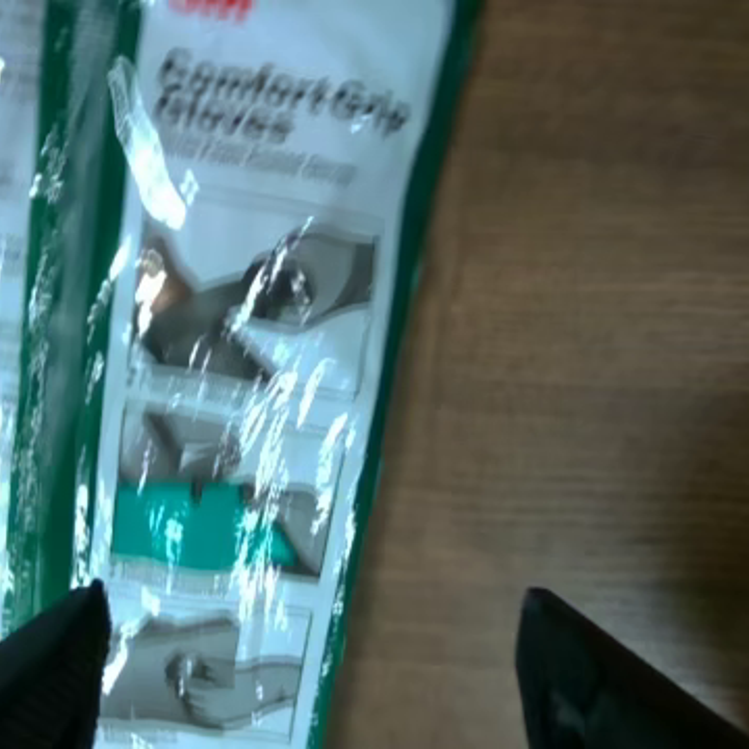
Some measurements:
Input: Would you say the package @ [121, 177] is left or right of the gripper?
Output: left
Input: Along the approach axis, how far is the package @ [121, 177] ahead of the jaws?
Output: about 0.086 m
